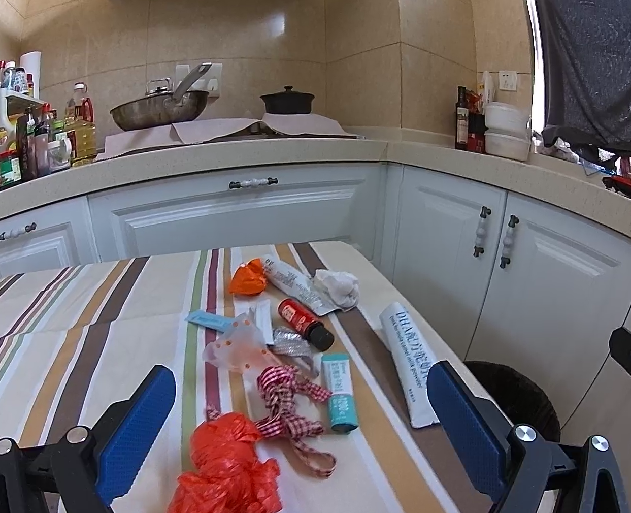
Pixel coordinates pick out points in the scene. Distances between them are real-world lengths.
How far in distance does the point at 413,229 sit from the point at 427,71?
59.4 cm

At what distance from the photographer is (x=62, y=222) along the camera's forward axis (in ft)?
1.686

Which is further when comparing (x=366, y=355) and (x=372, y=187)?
(x=372, y=187)

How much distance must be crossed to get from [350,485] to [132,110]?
0.941m

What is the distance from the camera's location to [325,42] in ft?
3.891

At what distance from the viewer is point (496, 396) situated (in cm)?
46.9

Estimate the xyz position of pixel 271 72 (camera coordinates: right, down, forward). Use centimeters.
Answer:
(-17.4, -77.6, 113.9)

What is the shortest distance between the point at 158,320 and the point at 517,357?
717 mm

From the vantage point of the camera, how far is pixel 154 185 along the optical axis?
1.999 ft

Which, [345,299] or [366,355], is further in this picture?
[345,299]

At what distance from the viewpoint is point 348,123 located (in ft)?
3.921

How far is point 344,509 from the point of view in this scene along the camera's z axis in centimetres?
13.7

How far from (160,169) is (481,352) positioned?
869 millimetres

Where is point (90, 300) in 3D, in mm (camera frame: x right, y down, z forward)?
(-312, 55, 348)

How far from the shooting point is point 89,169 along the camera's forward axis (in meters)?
0.511

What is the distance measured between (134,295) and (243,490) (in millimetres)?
328

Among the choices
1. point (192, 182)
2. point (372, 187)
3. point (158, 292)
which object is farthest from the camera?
point (372, 187)

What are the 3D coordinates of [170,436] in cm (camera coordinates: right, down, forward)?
(-10.3, 12.8, 17.8)

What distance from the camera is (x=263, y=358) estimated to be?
9.40 inches

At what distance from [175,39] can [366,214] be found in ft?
3.278

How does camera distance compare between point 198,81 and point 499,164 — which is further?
point 198,81

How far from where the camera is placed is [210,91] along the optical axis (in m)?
1.018

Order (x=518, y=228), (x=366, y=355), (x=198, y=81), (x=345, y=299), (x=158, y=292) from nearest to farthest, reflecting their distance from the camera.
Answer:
1. (x=366, y=355)
2. (x=345, y=299)
3. (x=158, y=292)
4. (x=518, y=228)
5. (x=198, y=81)
